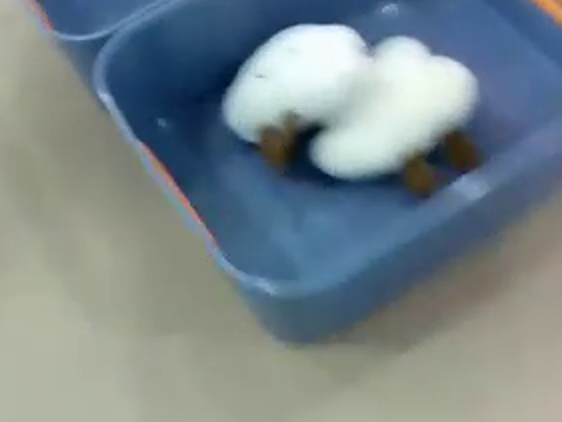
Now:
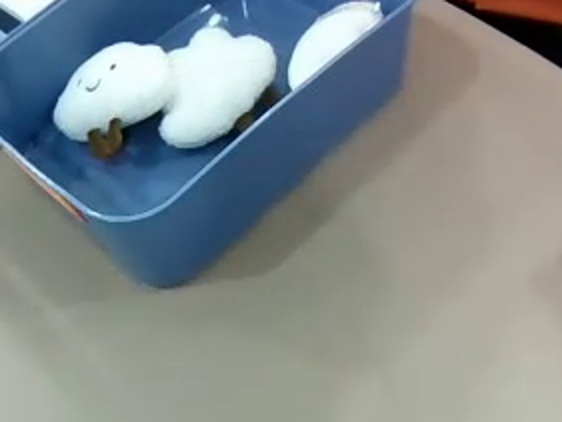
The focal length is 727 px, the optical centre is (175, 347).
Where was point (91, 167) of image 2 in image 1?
[234, 169]
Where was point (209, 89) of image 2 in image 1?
[385, 115]
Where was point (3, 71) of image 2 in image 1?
[151, 42]
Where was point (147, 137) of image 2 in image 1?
[305, 147]
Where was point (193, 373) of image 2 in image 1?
out of view
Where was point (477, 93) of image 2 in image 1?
out of view
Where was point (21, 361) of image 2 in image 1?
[117, 388]
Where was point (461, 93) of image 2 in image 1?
out of view
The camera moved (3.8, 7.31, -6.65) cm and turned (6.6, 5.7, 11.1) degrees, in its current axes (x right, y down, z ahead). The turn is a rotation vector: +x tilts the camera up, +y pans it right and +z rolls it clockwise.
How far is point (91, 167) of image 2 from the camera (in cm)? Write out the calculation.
In image 1: (234, 169)
Lens distortion: small
With the camera's turn undone = (234, 169) rotated by (-6.6, -5.7, -11.1) degrees = (135, 255)
Parallax in y = 255 - 167 = 88 px
Pixels from centre = 255 - 347 = -92 px
Depth = (focal length · move down - pixels from centre · move ahead) / parallax = (727 · 7.31 - (-92) · (-6.65)) / 88 = (5314.37 - 611.8) / 88 = 4702.57 / 88 = 53.4 cm
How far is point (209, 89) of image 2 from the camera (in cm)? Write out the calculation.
In image 1: (385, 115)
Lens distortion: too large to triangulate
Estimated depth ≈ 47.0 cm
